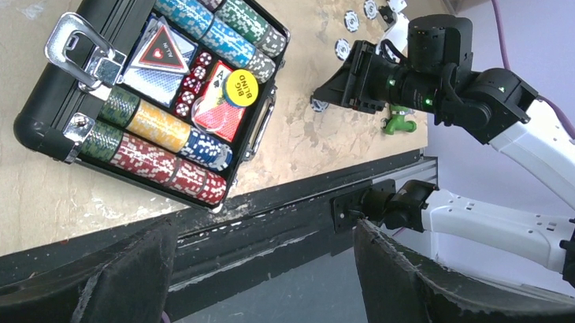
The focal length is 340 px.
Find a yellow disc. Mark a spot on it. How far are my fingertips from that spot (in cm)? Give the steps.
Where the fingertips would meet: at (265, 224), depth ≈ 14.8 cm
Yellow disc: at (240, 90), depth ≈ 46.5 cm
Ahead = object depth − fingertip depth = 46.5 − 14.8 = 31.7 cm
Right of the fingertips ≈ -5.2 cm
Down from the fingertips ≈ -13.2 cm
Straight-line distance = √(ahead² + right² + down²) = √(31.7² + (-5.2)² + (-13.2)²) = 34.7 cm
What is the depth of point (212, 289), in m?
0.496
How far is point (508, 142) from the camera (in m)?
0.402
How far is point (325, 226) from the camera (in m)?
0.638
